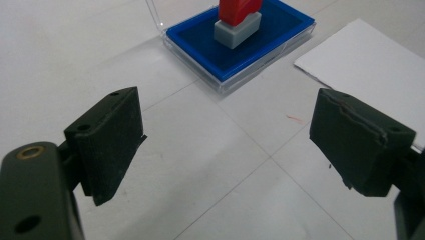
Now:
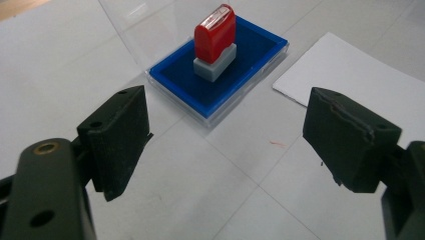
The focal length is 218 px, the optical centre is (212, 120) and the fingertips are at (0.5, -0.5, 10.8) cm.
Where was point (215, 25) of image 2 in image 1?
out of view
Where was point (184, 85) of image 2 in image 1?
[202, 48]
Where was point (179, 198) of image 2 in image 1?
[182, 159]
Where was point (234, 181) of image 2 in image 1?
[243, 149]
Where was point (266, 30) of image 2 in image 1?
[292, 8]
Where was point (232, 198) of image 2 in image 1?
[240, 166]
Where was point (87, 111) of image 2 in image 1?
[97, 65]
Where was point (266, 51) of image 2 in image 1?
[290, 27]
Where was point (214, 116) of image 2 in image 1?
[229, 83]
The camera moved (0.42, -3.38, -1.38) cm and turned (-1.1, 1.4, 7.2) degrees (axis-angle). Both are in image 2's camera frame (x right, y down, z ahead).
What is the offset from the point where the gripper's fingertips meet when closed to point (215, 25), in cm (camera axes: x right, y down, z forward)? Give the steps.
In image 1: out of view, so can't triangulate
Estimated depth ≈ 18.5 cm
Right of the camera = (x - centre x) * depth / focal length = (215 - 212) * 18.5 / 218 = 0.3 cm
Down from the camera = (y - centre y) * depth / focal length = (25 - 120) * 18.5 / 218 = -8.1 cm
From the fingertips = (right, down, depth) - fingertips = (0.3, -8.1, 18.5) - (0.5, -0.5, 10.8) = (-0.2, -7.6, 7.7) cm
If I closed now, would that point be between the fingertips? no
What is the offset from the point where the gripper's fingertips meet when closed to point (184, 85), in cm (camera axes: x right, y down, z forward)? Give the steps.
In image 1: (202, 48)
Lens distortion: small
With the camera's turn undone = (202, 48) rotated by (1.1, -1.4, -7.2) degrees = (187, 45)
Disparity in y = 45 - 85 = -40 px
Pixels from centre = 45 - 120 = -75 px
Depth = (focal length * move down - pixels from centre * move ahead) / disparity = (218 * (-3.38) - (-75) * (-1.38)) / (-40) = (-736.84 - 103.5) / (-40) = -840.34 / (-40) = 21.0 cm
Right of the camera = (x - centre x) * depth / focal length = (184 - 212) * 21.0 / 218 = -2.7 cm
Down from the camera = (y - centre y) * depth / focal length = (85 - 120) * 21.0 / 218 = -3.4 cm
From the fingertips = (right, down, depth) - fingertips = (-2.7, -3.4, 21.0) - (0.5, -0.5, 10.8) = (-3.2, -2.9, 10.2) cm
If I closed now, would that point be between the fingertips? no
